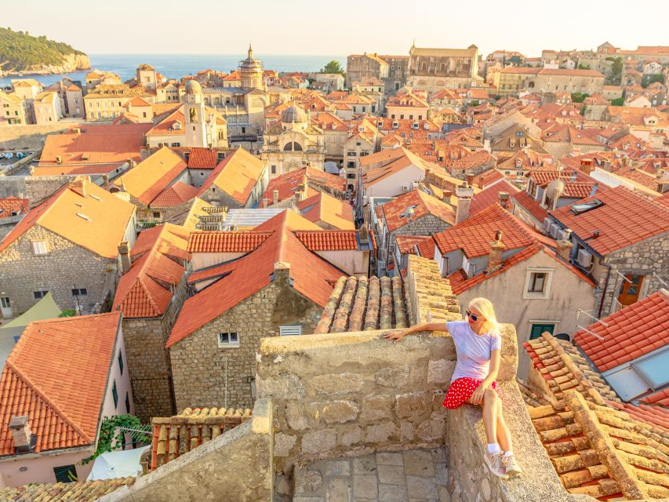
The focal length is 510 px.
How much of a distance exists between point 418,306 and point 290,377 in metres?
1.94

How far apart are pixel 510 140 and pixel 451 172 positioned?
19.6 metres

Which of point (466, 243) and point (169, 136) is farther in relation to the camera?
point (169, 136)

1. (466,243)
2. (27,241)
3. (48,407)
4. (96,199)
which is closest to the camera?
(48,407)

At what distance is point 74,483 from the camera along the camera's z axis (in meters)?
9.11

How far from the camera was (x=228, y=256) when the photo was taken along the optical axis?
705 inches

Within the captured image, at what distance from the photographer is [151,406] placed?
17740mm

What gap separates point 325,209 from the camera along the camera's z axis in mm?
27824

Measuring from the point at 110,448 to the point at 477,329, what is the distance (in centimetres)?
1120

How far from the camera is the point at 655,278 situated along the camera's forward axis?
1365 cm

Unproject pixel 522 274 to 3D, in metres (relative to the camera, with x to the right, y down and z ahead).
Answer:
(4.88, 0.62, 13.33)

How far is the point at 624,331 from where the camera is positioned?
1029 cm

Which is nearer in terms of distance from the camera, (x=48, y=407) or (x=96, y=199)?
(x=48, y=407)

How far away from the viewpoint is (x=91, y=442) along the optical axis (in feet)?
39.5

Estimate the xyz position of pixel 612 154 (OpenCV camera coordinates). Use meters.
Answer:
(32.16, -11.20, 59.47)

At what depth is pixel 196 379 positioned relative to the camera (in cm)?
1485

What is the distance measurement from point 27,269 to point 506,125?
65740mm

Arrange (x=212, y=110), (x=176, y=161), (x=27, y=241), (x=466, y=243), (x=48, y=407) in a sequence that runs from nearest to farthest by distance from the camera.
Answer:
(x=48, y=407), (x=466, y=243), (x=27, y=241), (x=176, y=161), (x=212, y=110)

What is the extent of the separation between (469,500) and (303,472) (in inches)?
63.0

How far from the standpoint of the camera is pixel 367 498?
4.73 metres

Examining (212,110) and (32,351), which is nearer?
(32,351)

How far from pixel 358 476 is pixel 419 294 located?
7.73 feet

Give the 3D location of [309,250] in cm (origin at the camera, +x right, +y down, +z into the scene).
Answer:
(-88, -2, 1790)
